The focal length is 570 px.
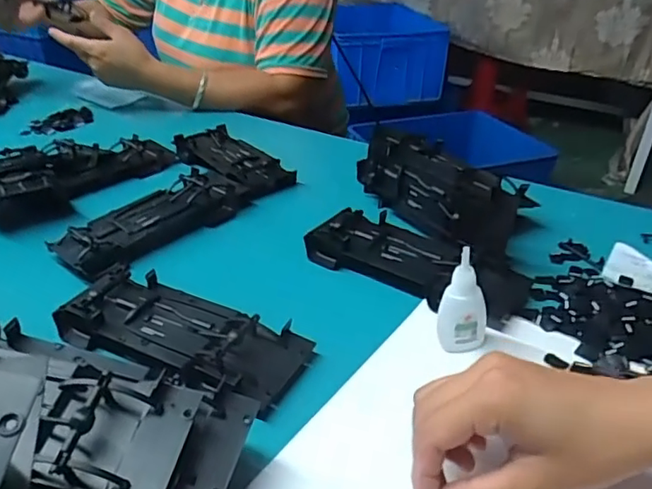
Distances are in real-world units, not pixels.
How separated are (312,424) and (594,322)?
0.754 ft

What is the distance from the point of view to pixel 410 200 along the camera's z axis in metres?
0.563

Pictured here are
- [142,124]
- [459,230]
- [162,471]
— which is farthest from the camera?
[142,124]

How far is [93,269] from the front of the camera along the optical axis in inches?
19.87

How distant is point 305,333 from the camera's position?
2.098ft

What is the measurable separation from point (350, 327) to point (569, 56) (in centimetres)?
216.4

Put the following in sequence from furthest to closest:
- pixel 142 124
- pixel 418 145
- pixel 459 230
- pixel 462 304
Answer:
pixel 142 124 → pixel 418 145 → pixel 459 230 → pixel 462 304

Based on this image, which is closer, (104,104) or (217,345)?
(217,345)

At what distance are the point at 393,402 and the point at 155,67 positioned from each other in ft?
2.108

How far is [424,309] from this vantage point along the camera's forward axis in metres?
0.459

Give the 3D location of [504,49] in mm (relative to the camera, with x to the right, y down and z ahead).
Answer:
(780, -853, 2481)

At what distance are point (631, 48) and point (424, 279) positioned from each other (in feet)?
7.127

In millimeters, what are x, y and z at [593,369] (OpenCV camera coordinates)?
(186, 87, 394)

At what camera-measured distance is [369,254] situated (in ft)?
1.644

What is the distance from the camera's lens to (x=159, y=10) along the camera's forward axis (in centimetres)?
104.3

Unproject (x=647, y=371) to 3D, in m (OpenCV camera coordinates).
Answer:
(0.223, 0.088, 0.394)

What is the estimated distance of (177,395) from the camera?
0.293 metres

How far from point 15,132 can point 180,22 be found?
348 millimetres

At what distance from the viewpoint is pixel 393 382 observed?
0.399 metres

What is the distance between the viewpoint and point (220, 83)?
928 mm

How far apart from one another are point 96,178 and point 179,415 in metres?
0.455

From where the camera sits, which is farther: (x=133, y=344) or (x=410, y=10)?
(x=410, y=10)

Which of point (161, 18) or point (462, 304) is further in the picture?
point (161, 18)
